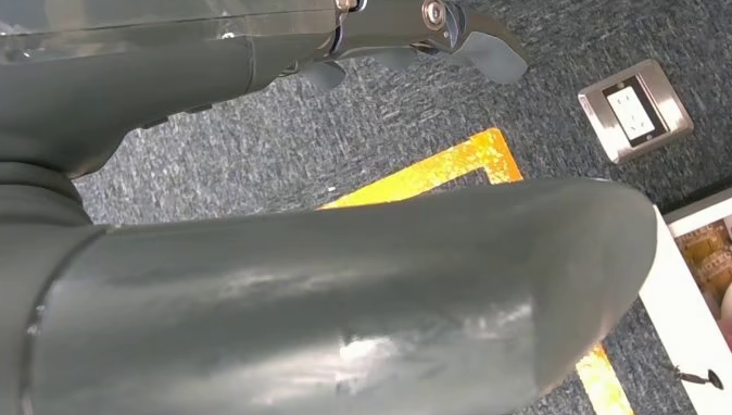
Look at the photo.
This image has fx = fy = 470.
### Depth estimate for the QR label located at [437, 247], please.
Not visible.

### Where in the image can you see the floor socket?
[634, 110]

